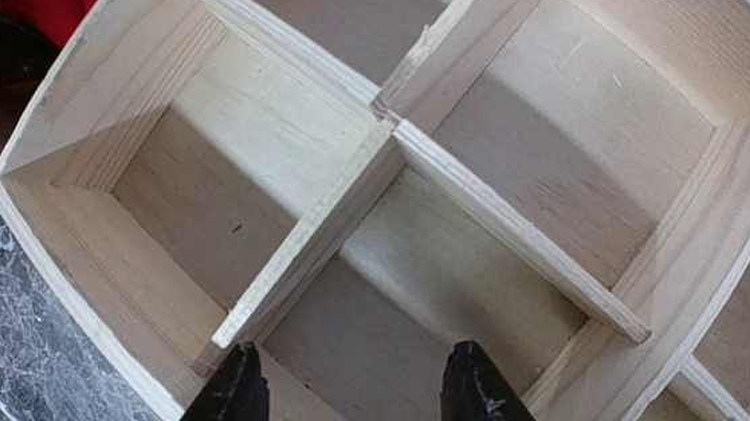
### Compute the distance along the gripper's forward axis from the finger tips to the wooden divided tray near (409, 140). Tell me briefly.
3 centimetres more.

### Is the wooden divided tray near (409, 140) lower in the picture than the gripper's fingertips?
No.

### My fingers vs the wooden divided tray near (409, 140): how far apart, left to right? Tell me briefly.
Roughly 1 centimetre to the right for the wooden divided tray near (409, 140).

